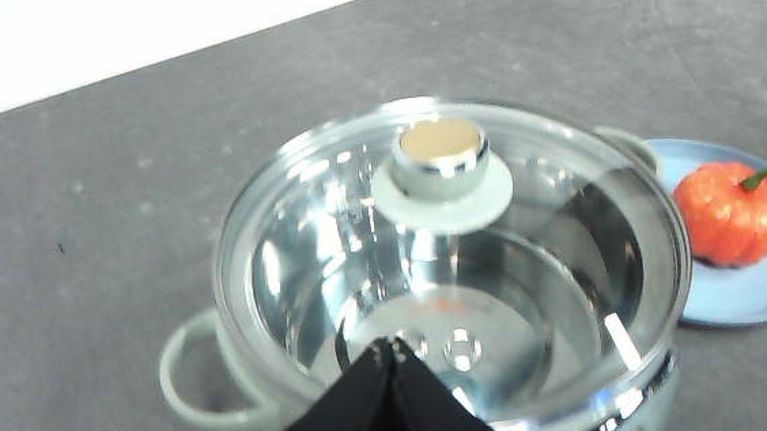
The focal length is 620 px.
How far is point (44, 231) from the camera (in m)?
0.552
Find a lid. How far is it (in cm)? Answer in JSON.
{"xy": [536, 306], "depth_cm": 39.9}
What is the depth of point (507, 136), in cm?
38.1
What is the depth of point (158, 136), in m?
0.640
